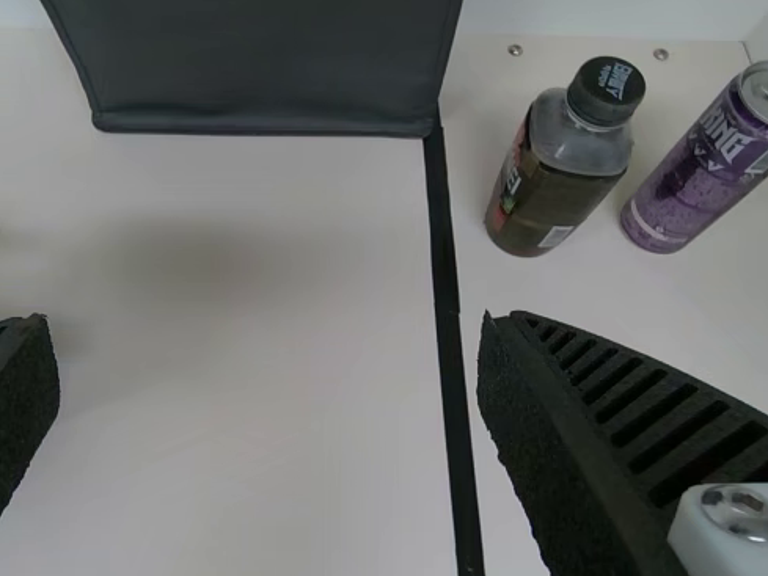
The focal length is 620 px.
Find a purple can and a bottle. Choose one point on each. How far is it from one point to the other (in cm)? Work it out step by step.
Purple can: pixel (720, 157), depth ~ 39.7 cm
Bottle: pixel (558, 167), depth ~ 38.9 cm
Gap across the image ~ 11.0 cm
Depth gap = 39.7 - 38.9 = 0.8 cm
Distance = sqrt(gap across the image**2 + depth gap**2) = sqrt(11.0**2 + 0.8**2) = 11.0 cm
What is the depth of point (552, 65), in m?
0.591
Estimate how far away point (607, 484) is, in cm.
7.2
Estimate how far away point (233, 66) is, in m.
0.484
